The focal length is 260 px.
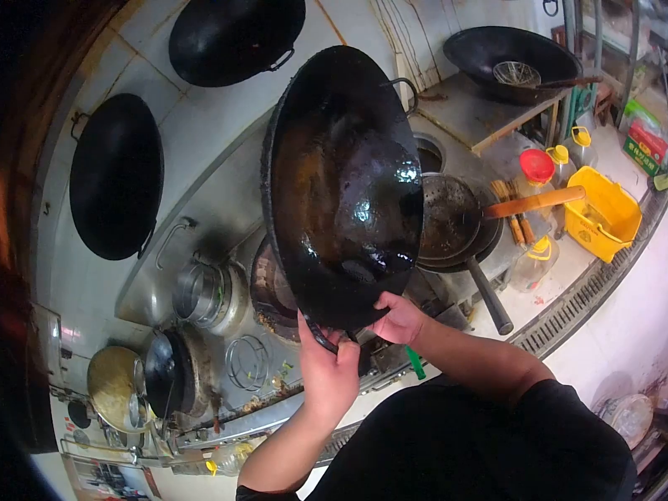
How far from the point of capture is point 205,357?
3.625 feet

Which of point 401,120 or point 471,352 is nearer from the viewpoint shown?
point 471,352

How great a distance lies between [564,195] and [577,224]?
0.837 m

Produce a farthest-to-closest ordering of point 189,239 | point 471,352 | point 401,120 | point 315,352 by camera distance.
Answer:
point 189,239 > point 401,120 > point 471,352 > point 315,352

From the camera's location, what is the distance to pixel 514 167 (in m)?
1.193

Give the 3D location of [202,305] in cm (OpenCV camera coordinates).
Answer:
(-56.9, 23.1, 98.2)

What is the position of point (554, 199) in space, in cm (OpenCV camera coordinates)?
(49.4, -11.6, 41.1)

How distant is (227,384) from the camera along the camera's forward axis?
0.978 metres

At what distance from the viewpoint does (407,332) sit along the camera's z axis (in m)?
0.427

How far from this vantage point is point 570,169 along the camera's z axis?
0.894 metres

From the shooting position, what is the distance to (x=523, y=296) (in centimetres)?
112.2

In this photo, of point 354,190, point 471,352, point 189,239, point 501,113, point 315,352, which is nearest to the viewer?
point 315,352

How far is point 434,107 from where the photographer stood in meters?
0.974

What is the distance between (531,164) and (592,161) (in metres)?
0.572

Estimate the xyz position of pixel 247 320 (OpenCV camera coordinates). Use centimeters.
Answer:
(-38.0, 29.8, 104.3)

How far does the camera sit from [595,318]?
77.4cm

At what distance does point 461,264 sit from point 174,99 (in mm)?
1118

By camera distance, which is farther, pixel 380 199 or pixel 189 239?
pixel 189 239

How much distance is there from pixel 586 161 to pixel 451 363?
148.5cm

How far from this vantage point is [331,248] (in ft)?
1.355

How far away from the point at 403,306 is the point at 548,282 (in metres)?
1.225

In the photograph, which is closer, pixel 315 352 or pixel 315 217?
pixel 315 352

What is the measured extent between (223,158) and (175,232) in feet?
1.356
